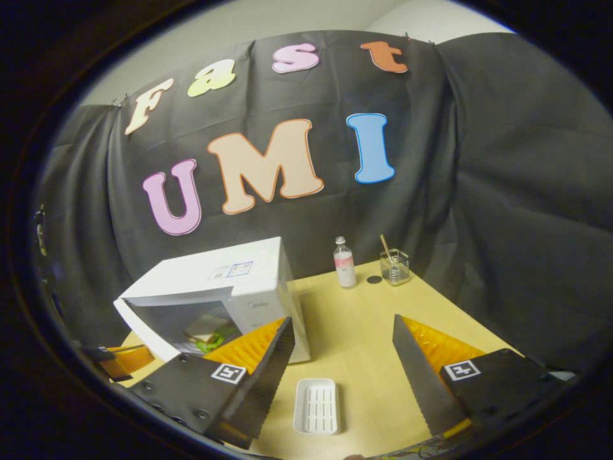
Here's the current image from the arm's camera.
Locate the table and estimate the distance from the camera (inches).
Answer: (354,319), 19.5 in
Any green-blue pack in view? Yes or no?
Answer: no
Point to the small bottle.
Answer: (343,262)
Need depth of the microwave seen at (233,275) from the camera. In inches, please.
Answer: 14.4 in
